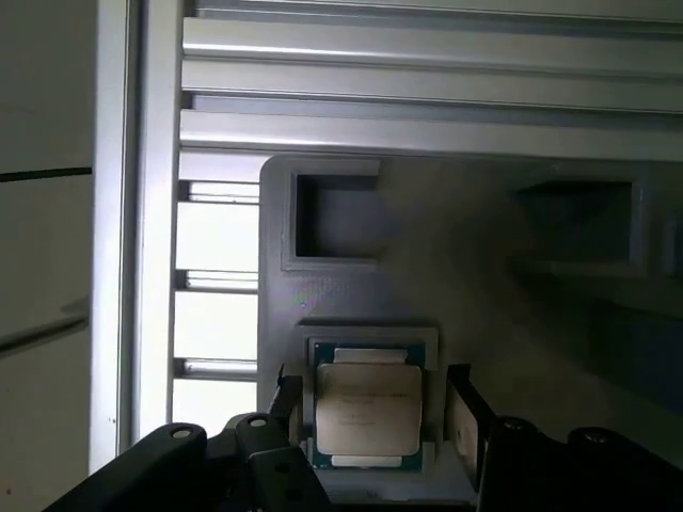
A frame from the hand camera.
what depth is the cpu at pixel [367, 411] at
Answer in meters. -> Depth: 0.168 m.
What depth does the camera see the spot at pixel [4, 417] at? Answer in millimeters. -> Around 1004 mm.
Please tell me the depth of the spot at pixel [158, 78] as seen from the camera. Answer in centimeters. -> It's roughly 18.2 cm from the lens.
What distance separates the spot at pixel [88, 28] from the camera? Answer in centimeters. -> About 96.6 cm.
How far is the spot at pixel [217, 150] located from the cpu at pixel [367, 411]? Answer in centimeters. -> It's about 12.7 cm.
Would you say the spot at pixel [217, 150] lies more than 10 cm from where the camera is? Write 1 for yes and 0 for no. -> 1
